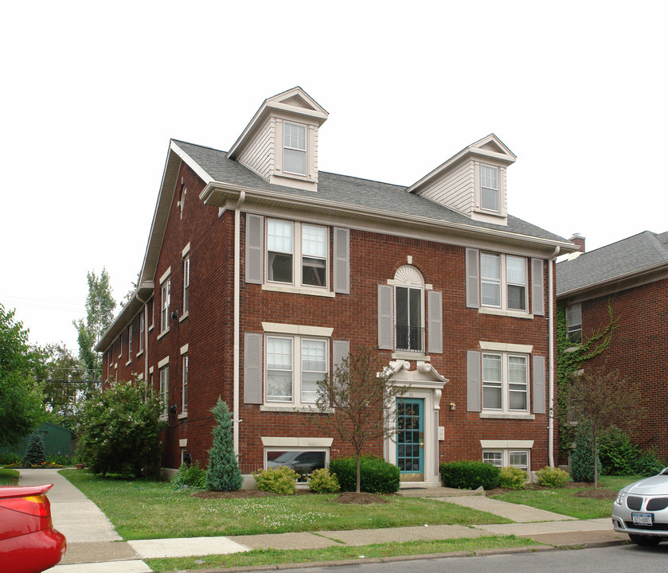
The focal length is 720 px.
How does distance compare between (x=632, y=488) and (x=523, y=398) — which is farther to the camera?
(x=523, y=398)

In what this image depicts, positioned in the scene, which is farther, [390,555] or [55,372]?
[55,372]

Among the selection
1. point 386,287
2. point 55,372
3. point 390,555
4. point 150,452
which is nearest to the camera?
point 390,555

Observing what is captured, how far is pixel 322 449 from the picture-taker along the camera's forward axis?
17641mm

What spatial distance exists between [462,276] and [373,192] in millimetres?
3923

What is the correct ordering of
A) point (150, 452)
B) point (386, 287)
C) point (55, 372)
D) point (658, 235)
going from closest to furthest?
point (386, 287) < point (150, 452) < point (658, 235) < point (55, 372)

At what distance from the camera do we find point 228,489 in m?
15.8

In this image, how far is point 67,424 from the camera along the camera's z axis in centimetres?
5181

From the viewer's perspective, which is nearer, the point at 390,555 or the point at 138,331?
the point at 390,555

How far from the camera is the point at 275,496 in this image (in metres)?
15.4

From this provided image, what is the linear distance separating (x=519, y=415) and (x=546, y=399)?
1.14 m

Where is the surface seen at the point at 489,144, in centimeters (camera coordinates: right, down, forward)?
(470, -430, 2188)

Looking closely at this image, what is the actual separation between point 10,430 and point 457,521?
578 inches

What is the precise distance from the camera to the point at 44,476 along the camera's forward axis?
2584 cm

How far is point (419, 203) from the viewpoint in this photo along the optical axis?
22500mm

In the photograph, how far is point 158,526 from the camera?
11.1 m

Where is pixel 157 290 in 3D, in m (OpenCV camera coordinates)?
(-6.31, 0.16, 25.83)

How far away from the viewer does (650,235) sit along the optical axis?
87.3ft

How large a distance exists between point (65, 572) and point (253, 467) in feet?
28.3

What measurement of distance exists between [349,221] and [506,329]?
571 centimetres

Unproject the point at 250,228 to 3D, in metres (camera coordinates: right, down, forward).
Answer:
(-2.02, -1.40, 17.50)

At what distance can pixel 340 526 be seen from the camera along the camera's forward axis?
11.7 m

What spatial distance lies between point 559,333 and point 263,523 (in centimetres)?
1806
